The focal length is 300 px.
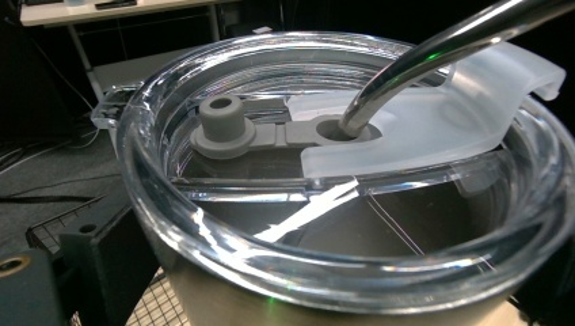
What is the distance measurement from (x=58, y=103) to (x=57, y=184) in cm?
42.0

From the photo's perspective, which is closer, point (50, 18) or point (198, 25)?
point (50, 18)

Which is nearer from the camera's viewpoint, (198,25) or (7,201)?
(7,201)

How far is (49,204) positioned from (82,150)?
1.450 feet

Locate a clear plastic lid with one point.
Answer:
(339, 197)

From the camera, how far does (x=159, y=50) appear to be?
1.882 m

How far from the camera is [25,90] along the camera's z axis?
4.874ft

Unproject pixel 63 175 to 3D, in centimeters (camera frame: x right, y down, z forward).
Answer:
(-117.4, 6.6, 152.6)

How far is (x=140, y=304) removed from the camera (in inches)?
14.19

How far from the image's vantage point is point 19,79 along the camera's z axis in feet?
4.767

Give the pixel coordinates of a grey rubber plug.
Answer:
[223,125]

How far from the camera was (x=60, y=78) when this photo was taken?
159.6 cm

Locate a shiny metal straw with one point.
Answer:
(434, 57)

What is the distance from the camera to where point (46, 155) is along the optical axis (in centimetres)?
166.8

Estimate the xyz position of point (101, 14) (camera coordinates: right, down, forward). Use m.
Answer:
(-0.871, -0.694, 1.361)

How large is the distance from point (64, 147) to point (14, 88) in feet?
1.246

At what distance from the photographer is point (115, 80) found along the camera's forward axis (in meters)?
1.761

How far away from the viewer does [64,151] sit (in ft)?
5.569

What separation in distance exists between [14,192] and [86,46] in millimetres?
835
